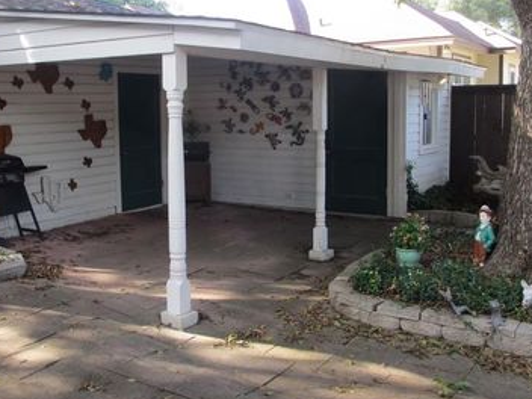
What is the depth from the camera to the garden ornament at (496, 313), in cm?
409.2
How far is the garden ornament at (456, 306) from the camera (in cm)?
424.6
